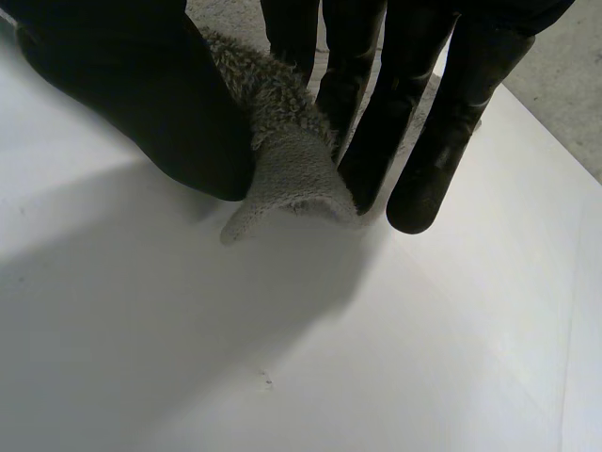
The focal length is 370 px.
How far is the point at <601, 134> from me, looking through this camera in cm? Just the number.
55.2
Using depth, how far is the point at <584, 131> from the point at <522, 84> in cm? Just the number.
11.7
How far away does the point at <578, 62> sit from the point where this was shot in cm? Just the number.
53.7
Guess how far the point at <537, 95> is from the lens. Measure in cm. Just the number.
57.9
